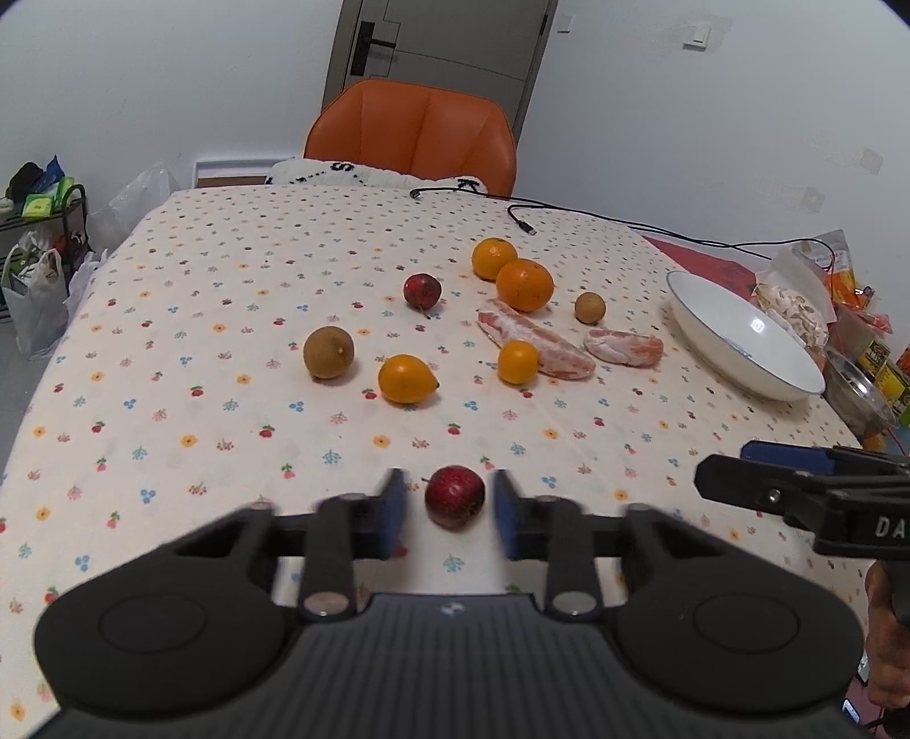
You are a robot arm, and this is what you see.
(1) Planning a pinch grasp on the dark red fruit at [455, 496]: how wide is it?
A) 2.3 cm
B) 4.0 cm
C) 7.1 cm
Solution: A) 2.3 cm
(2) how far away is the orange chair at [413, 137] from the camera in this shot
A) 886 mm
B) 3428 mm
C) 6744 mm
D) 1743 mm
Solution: A) 886 mm
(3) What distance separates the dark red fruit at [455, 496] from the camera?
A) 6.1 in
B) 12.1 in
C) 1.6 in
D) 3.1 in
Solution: A) 6.1 in
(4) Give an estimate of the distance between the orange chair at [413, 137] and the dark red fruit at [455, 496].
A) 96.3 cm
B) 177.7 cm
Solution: A) 96.3 cm
